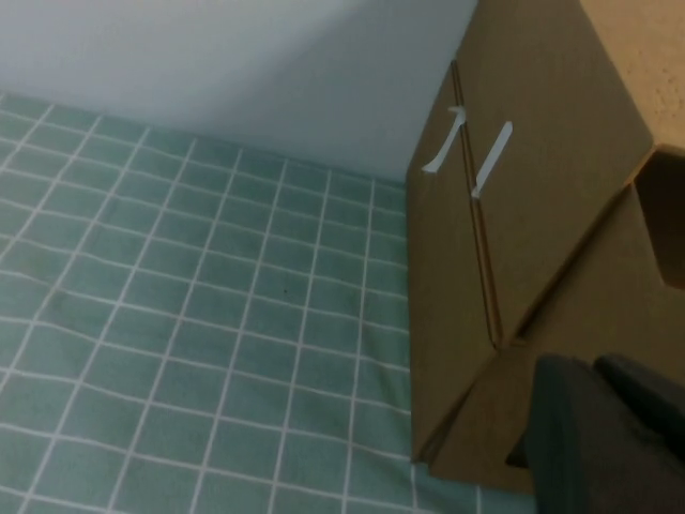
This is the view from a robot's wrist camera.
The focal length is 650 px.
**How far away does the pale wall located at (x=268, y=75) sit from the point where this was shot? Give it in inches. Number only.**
25.1

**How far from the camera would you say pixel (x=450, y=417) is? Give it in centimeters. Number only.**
40.7

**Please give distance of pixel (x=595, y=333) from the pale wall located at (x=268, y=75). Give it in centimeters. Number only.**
46.0

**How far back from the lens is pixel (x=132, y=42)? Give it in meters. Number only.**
0.629

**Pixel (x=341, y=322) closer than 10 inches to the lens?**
No.

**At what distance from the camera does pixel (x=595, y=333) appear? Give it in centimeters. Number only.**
27.0

